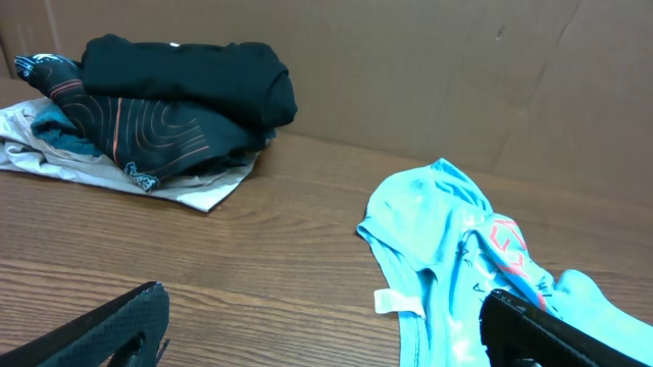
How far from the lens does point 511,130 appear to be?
0.61m

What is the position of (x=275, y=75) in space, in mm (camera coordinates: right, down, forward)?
(-64, -136, 414)

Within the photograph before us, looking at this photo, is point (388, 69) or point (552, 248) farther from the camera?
point (388, 69)

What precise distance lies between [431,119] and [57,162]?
55.1cm

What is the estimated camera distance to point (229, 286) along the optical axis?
296 mm

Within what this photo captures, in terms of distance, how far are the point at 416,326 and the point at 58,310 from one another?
11.40 inches

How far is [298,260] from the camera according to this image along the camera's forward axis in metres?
0.34

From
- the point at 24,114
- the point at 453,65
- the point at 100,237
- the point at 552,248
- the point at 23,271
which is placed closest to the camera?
the point at 23,271

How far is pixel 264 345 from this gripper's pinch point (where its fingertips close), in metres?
0.19

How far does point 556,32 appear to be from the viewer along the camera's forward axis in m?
0.52

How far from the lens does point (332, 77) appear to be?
56.8cm

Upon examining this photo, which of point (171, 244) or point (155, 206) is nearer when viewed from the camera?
point (171, 244)

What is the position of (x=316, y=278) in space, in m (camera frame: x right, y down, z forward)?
(-0.010, 0.092, 0.326)

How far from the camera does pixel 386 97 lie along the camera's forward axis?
1.915ft

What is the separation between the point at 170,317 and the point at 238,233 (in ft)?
0.38

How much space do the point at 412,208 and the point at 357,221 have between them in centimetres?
9.9

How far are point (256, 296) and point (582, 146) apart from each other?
662mm

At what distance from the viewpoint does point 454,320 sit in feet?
1.03

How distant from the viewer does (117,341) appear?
0.07 meters

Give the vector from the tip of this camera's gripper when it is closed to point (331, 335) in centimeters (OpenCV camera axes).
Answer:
(0.4, 9.2, 18.0)

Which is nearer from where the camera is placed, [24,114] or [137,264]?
[137,264]

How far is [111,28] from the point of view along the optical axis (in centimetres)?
53.9

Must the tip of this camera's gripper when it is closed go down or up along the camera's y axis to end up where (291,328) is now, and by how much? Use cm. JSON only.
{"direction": "down", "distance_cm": 8.5}

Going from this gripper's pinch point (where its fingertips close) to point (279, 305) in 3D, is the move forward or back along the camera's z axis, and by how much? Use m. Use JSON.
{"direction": "forward", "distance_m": 0.195}

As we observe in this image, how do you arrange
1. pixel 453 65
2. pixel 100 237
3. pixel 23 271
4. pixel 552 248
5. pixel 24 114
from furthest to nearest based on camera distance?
pixel 453 65 > pixel 552 248 > pixel 24 114 > pixel 100 237 > pixel 23 271

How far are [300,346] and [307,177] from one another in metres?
0.27

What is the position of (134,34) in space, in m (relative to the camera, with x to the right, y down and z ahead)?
(-0.320, -0.249, 0.543)
